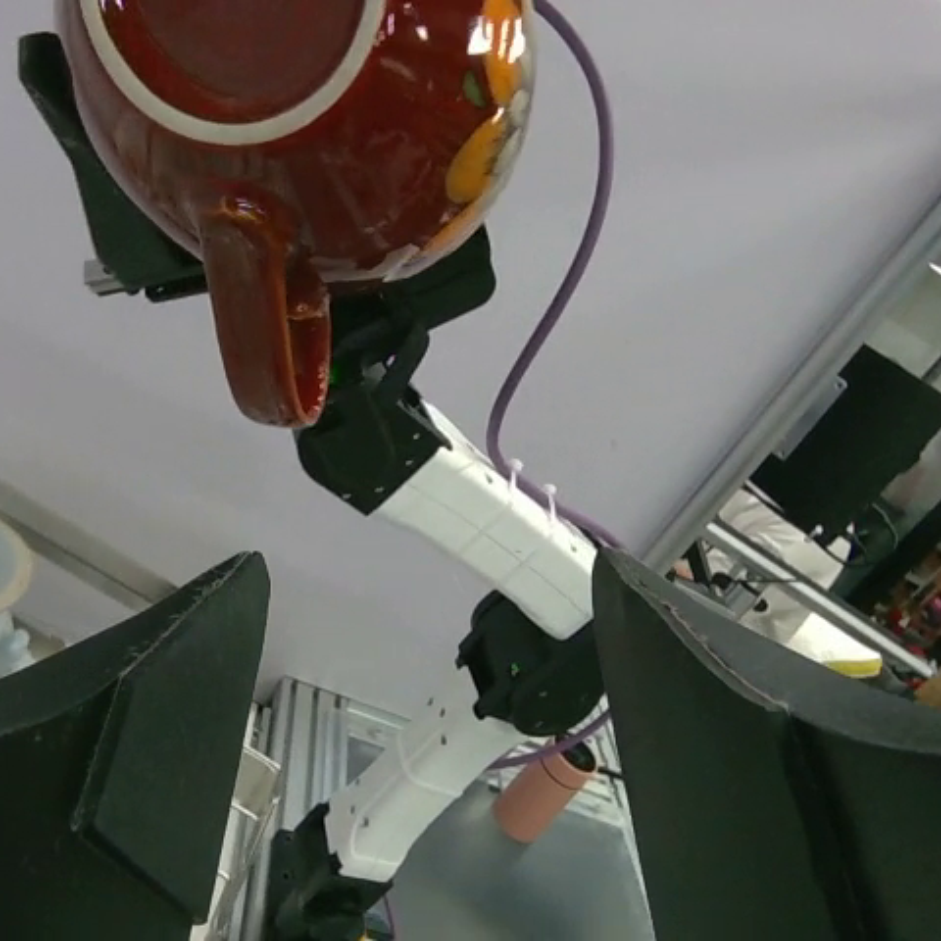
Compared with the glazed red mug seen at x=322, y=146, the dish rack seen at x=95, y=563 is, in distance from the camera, farther.
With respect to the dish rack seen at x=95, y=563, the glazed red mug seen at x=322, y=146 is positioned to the right in the frame.
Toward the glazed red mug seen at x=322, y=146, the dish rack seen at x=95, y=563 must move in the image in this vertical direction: up.
